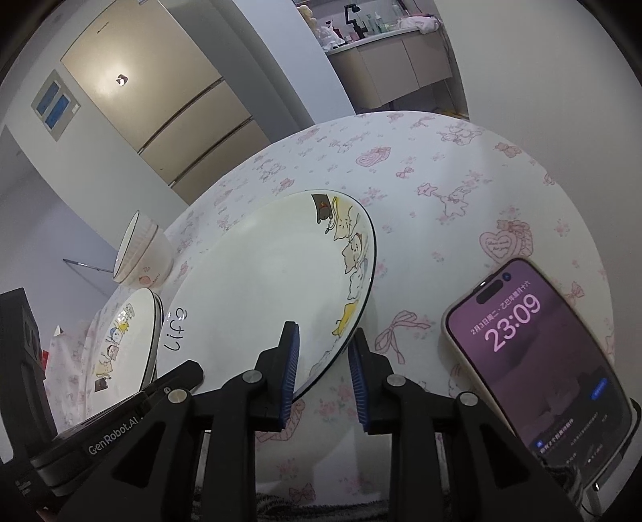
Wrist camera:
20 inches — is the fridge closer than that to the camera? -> no
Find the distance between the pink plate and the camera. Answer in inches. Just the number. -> can't see any pink plate
